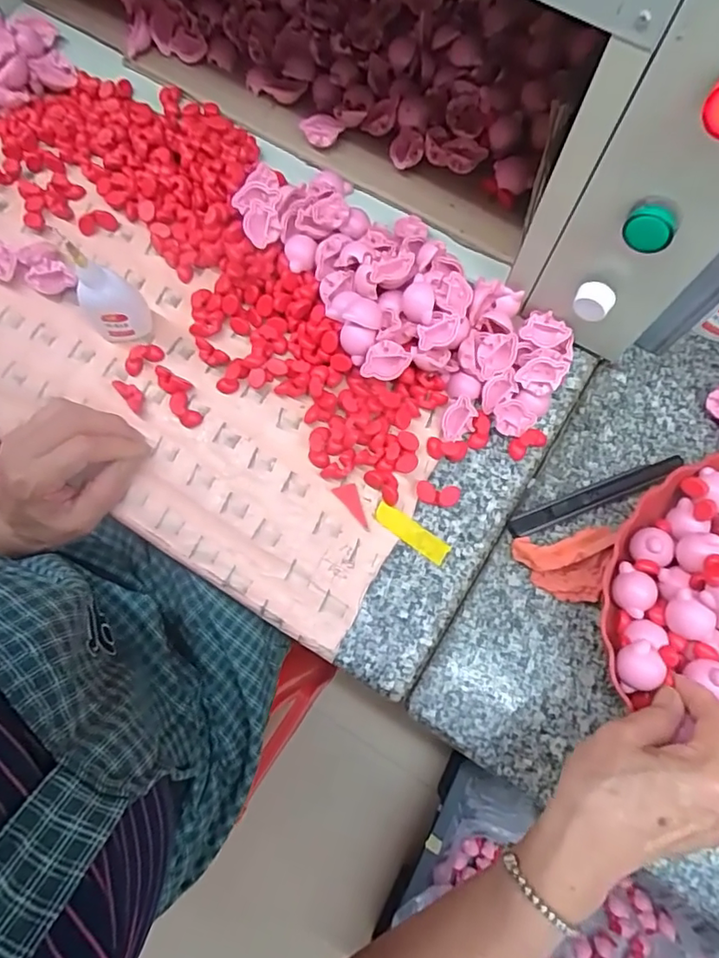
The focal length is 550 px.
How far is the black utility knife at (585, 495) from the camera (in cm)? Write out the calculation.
Edges: (508, 531), (683, 462)
True size across the line of sight ≈ 14.2 cm
Apparent size = √((683 − 508)² + (531 − 462)²) = 188 px
Distance = focal length × true size / apparent size = 550 × 14.2 / 188 = 41.5 cm
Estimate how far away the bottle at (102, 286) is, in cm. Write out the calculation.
Edges: (53, 231), (152, 330)
True size across the line of sight ≈ 10.4 cm
Apparent size = √((152 − 53)² + (330 − 231)²) = 140 px
Distance = focal length × true size / apparent size = 550 × 10.4 / 140 = 40.9 cm
